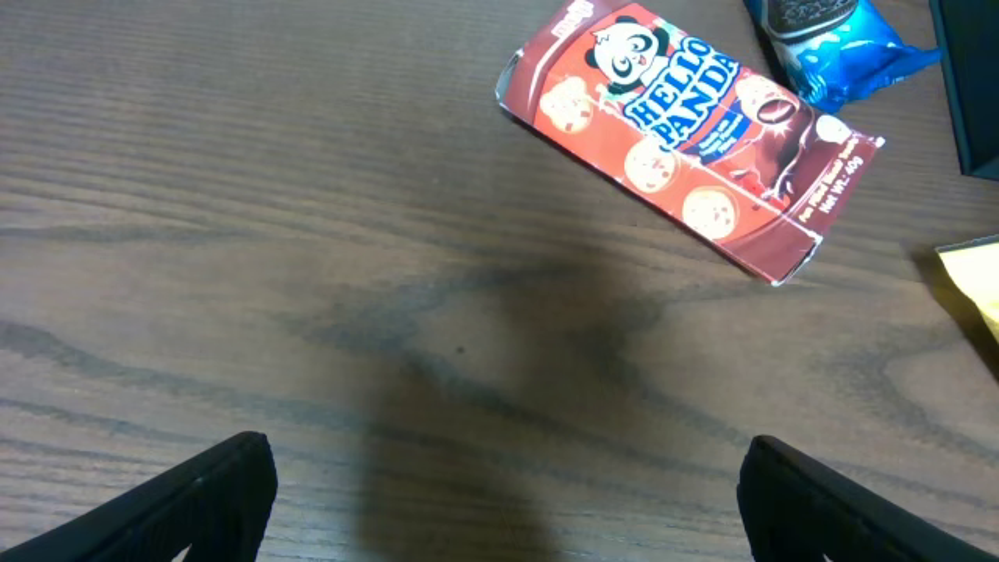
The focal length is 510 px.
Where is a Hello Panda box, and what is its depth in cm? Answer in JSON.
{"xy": [709, 141], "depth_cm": 19.7}
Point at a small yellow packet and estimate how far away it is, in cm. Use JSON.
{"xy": [970, 258], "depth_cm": 20.9}
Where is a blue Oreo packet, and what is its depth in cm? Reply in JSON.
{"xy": [845, 55], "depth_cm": 22.3}
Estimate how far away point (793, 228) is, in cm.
18.7
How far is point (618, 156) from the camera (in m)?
0.208
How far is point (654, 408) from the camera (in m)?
0.197
